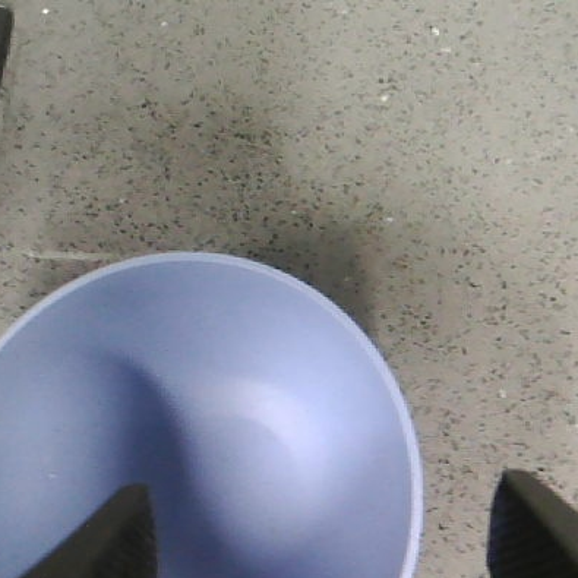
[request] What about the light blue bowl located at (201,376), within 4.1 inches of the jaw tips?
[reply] no
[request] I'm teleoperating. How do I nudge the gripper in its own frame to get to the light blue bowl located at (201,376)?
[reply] left 1.9 inches, then down 1.7 inches, then forward 6.4 inches
